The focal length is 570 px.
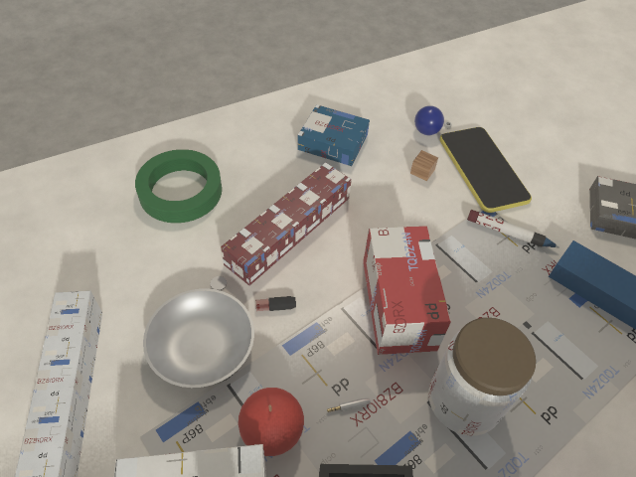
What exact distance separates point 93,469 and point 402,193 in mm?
493

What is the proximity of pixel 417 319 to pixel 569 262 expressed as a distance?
0.751ft

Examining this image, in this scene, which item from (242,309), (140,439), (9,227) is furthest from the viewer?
(9,227)

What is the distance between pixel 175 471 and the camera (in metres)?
0.48

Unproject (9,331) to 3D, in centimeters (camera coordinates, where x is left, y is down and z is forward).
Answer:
(34.2, 10.3, 63.1)

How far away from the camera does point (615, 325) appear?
0.66 metres

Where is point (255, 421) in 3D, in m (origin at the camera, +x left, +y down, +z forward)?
(0.057, 0.169, 0.524)

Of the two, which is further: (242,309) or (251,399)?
(242,309)

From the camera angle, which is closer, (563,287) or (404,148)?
(563,287)

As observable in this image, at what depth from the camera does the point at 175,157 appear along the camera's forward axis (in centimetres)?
76.8

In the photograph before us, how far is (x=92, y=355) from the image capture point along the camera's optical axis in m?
0.61

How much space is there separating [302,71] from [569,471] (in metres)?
2.01

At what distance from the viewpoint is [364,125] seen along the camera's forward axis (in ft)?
2.66

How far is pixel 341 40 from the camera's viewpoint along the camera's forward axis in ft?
8.10

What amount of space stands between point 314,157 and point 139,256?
279 millimetres

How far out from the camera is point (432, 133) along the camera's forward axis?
0.83 metres

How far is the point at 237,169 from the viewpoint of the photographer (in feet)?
2.60
